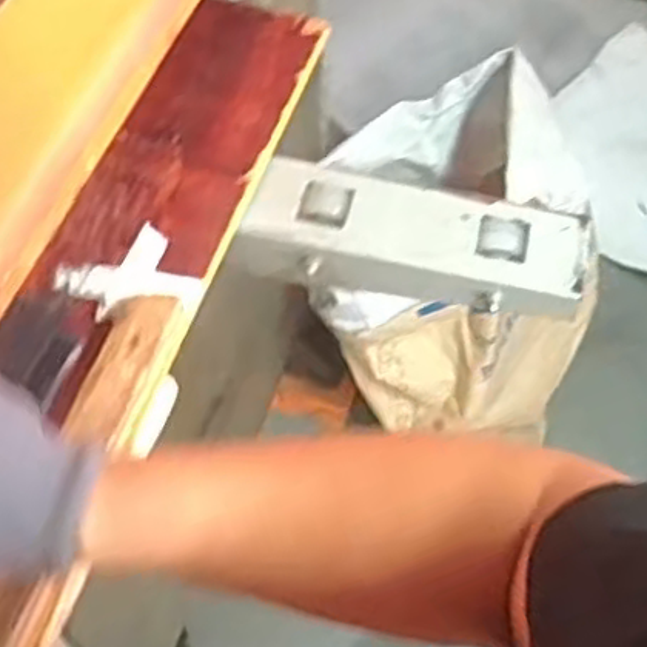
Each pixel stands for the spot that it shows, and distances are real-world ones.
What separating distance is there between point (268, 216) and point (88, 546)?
0.33 meters

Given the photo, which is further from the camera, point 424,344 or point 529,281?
point 424,344

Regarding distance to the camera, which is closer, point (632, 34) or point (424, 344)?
point (424, 344)

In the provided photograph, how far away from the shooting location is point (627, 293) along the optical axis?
65.39 inches

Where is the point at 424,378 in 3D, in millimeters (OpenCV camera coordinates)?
(133, 68, 1270)

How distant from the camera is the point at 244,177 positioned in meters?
0.66

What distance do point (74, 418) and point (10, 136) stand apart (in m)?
0.16

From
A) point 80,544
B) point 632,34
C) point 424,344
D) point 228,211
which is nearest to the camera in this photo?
point 80,544

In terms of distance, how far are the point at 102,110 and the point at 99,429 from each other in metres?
0.19

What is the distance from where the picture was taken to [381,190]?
0.67 metres

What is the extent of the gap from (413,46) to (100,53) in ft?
4.24

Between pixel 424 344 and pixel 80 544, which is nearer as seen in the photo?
pixel 80 544

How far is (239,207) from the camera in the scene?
651 mm

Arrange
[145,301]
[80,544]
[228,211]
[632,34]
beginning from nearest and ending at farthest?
[80,544]
[145,301]
[228,211]
[632,34]

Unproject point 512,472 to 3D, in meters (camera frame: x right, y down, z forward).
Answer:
(0.072, 0.055, 0.374)

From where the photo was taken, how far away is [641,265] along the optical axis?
167.0cm

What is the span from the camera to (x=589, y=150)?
183.6cm

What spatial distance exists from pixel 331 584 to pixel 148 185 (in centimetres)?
35.2

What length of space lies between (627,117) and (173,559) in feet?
5.41

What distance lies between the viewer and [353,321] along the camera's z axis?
46.46 inches

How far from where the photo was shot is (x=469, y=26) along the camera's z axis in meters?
1.78

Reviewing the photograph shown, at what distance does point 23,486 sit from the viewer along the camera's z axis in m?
0.38

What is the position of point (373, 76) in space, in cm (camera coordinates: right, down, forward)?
(9.5, -47.2, 177.3)
